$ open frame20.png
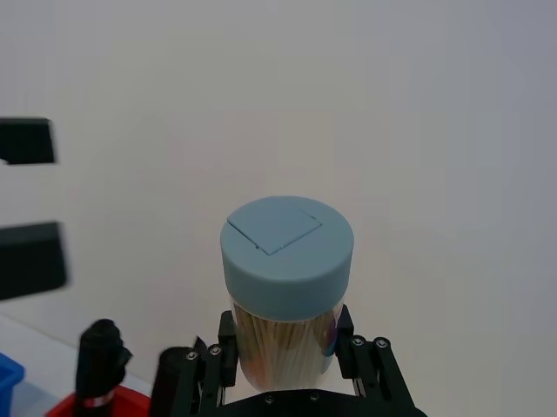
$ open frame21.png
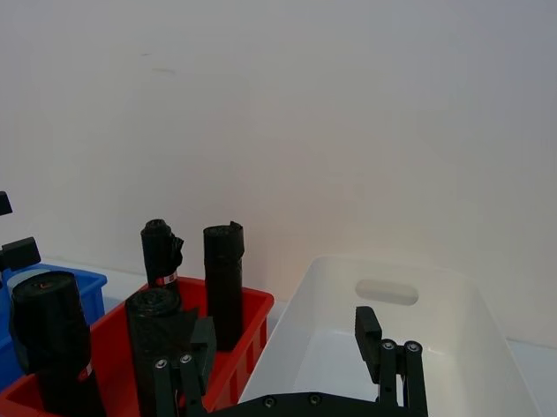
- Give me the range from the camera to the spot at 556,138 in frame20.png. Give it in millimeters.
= 311
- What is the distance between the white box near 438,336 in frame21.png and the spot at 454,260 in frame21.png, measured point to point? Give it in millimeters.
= 103
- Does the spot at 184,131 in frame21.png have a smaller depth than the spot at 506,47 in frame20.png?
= nope
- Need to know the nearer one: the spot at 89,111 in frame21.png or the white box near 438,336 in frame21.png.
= white box near 438,336 in frame21.png
